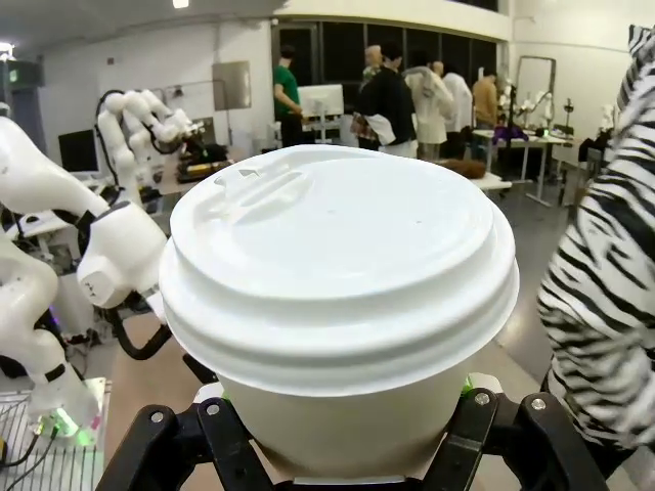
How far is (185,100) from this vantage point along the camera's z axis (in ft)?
18.153

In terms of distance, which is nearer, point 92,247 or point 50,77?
point 92,247

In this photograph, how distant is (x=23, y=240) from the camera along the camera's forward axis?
65.04 inches

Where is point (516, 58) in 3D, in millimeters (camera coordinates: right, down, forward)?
(3873, -4003, 6253)

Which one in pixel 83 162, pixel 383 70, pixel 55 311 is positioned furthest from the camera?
pixel 383 70

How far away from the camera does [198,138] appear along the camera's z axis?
2.107 m

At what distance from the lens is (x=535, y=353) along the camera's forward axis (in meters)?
2.007

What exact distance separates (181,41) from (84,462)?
6227 millimetres

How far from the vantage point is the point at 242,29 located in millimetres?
5384

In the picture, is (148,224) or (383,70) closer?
(148,224)

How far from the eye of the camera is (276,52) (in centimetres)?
572.8

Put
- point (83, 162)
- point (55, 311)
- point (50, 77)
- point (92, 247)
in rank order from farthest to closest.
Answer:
point (50, 77), point (83, 162), point (55, 311), point (92, 247)

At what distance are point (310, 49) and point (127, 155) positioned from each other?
5.064 metres

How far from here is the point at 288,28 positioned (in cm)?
557.1

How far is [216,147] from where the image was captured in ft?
7.484

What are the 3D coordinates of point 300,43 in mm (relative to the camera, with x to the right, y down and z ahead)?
(-481, -3632, 5746)

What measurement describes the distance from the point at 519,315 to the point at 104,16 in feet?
19.749

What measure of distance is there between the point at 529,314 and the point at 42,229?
126.10 inches

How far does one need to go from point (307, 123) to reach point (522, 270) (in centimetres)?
348.1

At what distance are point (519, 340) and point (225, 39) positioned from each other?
236.42 inches

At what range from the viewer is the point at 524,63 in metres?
6.038

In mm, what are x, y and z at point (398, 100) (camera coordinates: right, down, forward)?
(573, -1239, 2825)

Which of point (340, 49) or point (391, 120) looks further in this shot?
point (340, 49)
